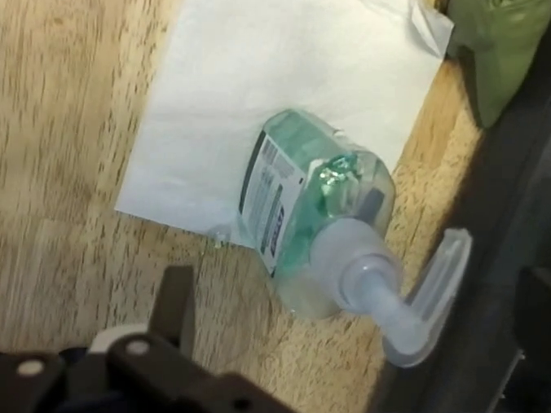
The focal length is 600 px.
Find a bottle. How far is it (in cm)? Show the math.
Location: (315, 208)
Opposite edges: (308, 317), (383, 164)
Apparent size = √((383 − 308)² + (317 − 164)²) = 170 px
Physical size ≈ 6.9 cm
Distance = focal length × physical size ÷ apparent size = 600 × 6.9 ÷ 170 = 24.4 cm
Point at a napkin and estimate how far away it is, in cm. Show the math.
Location: (308, 32)
Opposite edges: (164, 54), (410, 131)
Apparent size = √((410 − 164)² + (131 − 54)²) = 258 px
Physical size ≈ 14.2 cm
Distance = focal length × physical size ÷ apparent size = 600 × 14.2 ÷ 258 = 33.0 cm
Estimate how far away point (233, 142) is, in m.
0.321
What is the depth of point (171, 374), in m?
0.106
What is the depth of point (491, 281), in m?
0.318
